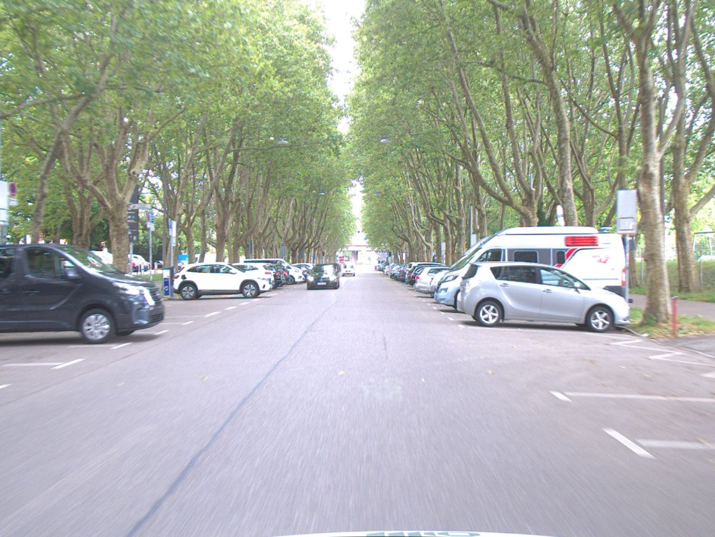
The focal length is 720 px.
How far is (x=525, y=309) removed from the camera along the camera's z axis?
18023 millimetres

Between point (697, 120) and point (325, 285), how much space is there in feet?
82.6

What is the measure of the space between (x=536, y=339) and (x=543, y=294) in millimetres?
3047

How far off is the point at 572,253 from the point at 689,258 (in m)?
12.5

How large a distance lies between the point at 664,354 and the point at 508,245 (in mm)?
9419

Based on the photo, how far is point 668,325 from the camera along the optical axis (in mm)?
17614

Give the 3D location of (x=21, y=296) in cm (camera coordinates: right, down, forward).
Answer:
(-653, 53, 1432)

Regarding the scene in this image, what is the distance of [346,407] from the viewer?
7.84 metres

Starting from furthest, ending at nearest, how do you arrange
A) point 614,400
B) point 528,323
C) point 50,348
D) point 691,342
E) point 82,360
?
point 528,323 > point 691,342 > point 50,348 > point 82,360 > point 614,400

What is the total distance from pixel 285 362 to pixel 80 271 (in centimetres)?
545

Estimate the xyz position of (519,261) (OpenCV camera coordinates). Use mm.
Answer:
(4177, -173, 18393)

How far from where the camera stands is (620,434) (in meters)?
6.73

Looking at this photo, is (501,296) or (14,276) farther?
(501,296)

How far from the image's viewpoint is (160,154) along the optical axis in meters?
67.4

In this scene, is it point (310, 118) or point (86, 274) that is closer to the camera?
point (86, 274)

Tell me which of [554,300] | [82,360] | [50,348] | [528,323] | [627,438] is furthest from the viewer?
[528,323]

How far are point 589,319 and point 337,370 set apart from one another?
960cm

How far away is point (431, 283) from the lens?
28627 millimetres

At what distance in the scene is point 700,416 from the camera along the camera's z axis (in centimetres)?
768

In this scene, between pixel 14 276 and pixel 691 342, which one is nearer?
pixel 14 276

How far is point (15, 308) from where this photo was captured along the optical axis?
1435 centimetres

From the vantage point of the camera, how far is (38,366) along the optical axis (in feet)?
37.4

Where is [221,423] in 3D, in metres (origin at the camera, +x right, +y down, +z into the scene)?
(-1.32, 1.44, 7.08)
